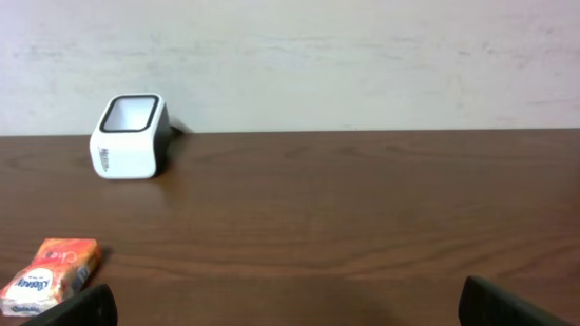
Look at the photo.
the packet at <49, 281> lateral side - left
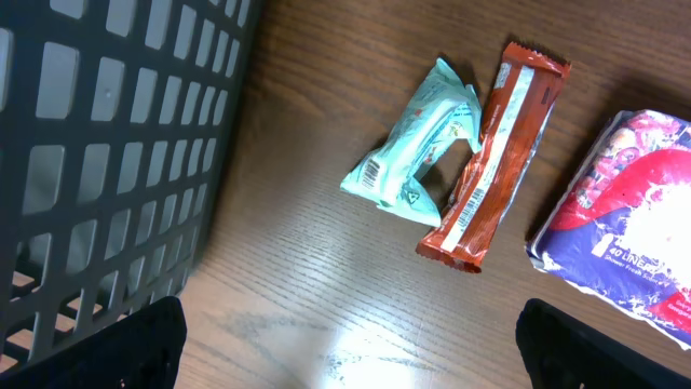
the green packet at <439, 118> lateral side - right
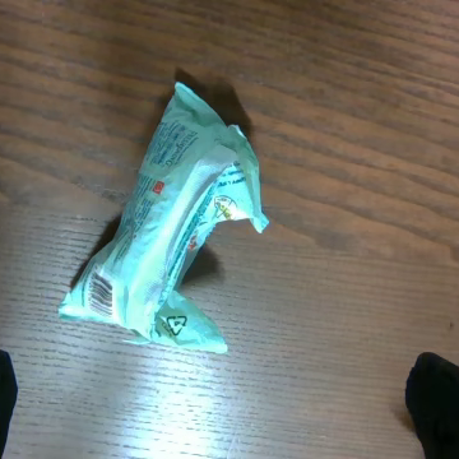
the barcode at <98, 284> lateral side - left
